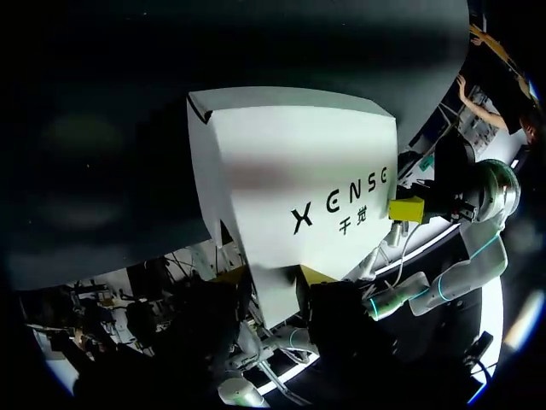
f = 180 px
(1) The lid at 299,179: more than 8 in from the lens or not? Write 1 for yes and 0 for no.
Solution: 0
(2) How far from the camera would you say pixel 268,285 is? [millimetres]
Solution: roughly 108 mm
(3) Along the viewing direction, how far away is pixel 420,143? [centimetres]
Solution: roughly 300.2 cm
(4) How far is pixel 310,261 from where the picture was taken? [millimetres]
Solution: roughly 123 mm
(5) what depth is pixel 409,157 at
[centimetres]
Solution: roughly 103.0 cm
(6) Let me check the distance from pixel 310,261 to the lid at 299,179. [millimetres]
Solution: roughly 63 mm
